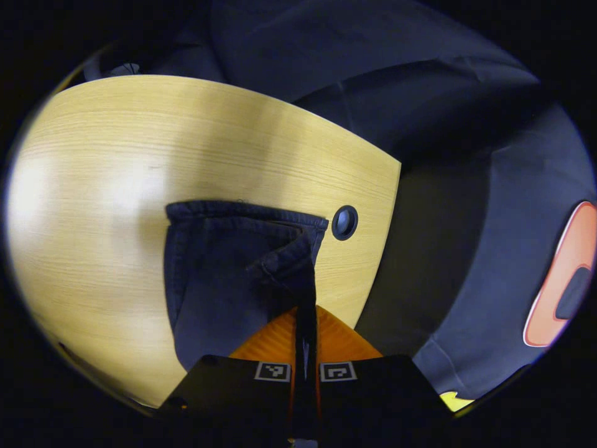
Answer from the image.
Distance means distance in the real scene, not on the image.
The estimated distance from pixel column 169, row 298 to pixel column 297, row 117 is 270 mm.
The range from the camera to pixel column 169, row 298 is 164 mm.
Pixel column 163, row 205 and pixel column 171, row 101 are 117 mm apart.
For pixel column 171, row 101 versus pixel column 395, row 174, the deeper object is pixel column 395, row 174.
